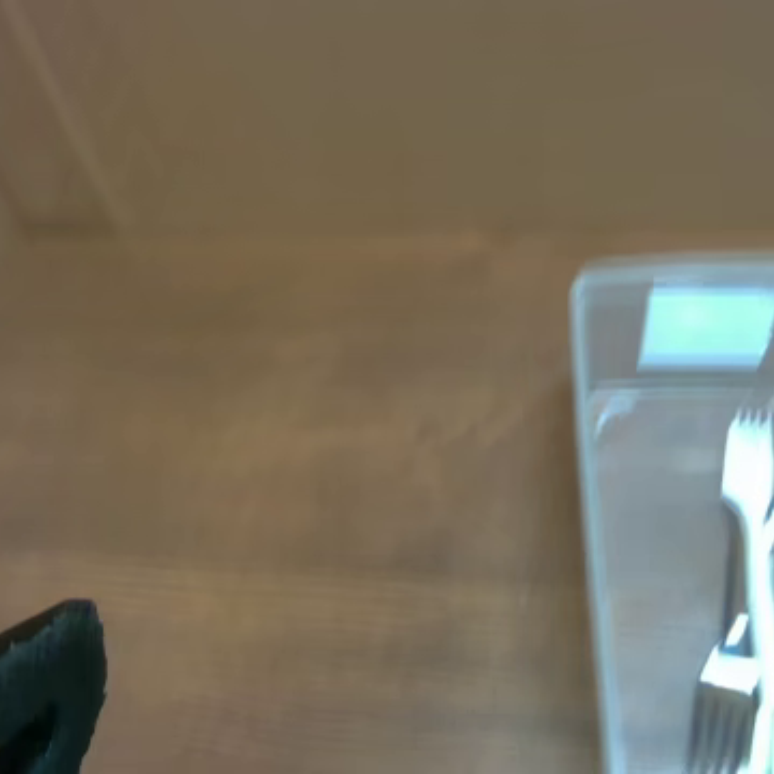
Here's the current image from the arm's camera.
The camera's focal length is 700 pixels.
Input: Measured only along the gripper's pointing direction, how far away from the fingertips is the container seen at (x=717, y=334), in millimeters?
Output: 354 millimeters
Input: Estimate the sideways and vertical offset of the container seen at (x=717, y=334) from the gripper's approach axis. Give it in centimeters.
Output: right: 17.5 centimeters, down: 9.6 centimeters
